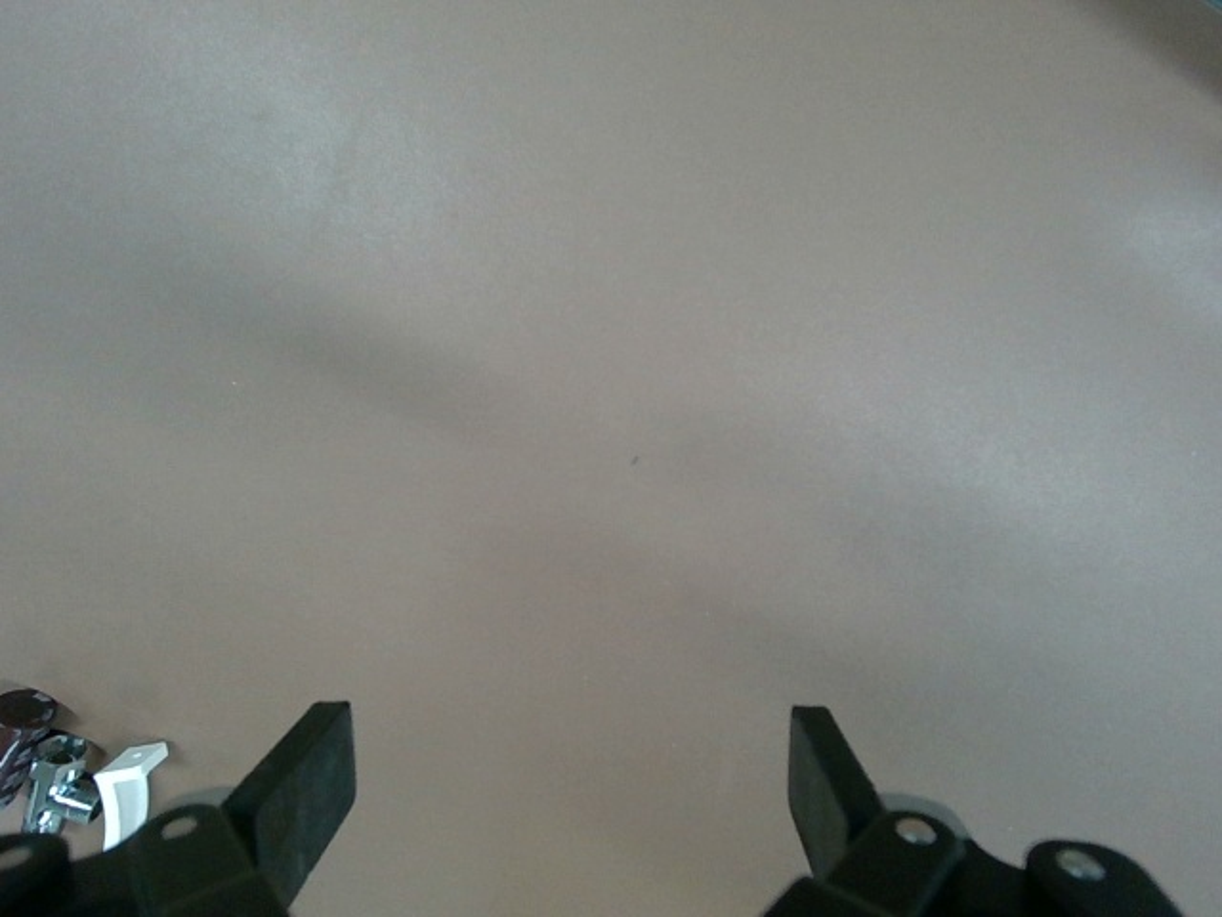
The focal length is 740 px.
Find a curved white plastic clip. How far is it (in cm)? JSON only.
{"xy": [121, 782], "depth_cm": 39.2}
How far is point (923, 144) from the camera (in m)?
0.347
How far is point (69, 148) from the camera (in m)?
0.345
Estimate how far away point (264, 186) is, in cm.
34.9
